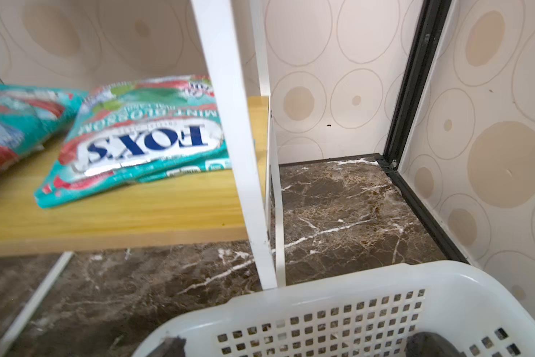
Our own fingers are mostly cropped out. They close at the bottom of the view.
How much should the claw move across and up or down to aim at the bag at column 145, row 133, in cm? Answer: 10.6 cm left / 5.6 cm up
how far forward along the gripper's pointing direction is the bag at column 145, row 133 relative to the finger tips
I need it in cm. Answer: approx. 10.9 cm
